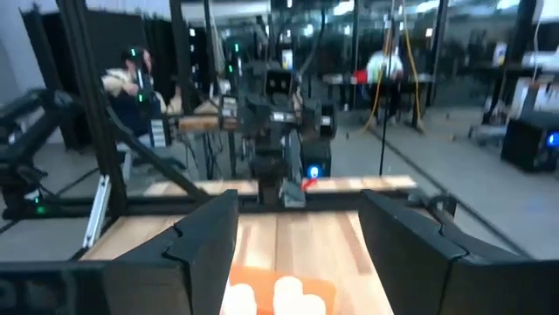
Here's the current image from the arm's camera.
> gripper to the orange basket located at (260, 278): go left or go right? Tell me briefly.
left
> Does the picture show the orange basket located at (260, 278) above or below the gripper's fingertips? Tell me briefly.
In the picture, the orange basket located at (260, 278) is below the gripper's fingertips.
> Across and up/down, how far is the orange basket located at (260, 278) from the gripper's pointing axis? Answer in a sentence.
You'd move 3 cm to the left and 24 cm down.
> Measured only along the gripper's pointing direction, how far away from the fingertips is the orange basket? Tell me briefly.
The orange basket: 21 cm.
